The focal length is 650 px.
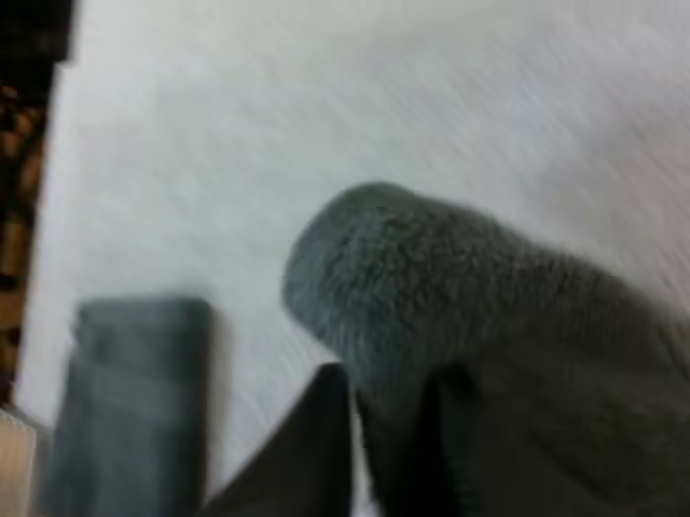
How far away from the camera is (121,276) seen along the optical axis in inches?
19.79

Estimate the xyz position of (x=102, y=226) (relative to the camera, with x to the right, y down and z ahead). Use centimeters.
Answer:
(-20.0, -3.4, 52.8)

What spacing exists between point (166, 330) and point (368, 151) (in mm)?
167

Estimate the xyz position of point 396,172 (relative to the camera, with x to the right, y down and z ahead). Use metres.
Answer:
(0.023, -0.052, 0.353)

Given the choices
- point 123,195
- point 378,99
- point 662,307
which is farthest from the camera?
point 123,195

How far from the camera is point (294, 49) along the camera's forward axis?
1.350ft

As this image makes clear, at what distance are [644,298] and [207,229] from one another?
0.286 meters

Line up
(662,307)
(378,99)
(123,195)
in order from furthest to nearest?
(123,195) → (378,99) → (662,307)

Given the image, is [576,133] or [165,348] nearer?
[576,133]

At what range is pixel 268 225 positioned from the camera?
0.410 meters

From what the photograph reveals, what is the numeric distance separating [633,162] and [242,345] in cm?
24.8

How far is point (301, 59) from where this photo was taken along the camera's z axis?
40.7 centimetres

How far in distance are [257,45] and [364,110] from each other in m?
0.110

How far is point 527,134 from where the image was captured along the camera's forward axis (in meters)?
0.308

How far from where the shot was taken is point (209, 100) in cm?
46.0

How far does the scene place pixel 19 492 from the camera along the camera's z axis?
52.8cm

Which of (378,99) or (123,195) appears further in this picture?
(123,195)

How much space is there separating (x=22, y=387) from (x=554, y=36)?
0.514m

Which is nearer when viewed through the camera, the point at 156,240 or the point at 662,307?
the point at 662,307

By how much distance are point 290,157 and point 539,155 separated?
0.527 feet

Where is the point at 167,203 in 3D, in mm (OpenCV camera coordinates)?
(-134, -48, 477)

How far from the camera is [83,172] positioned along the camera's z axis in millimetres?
559

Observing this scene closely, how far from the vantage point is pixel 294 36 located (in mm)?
412
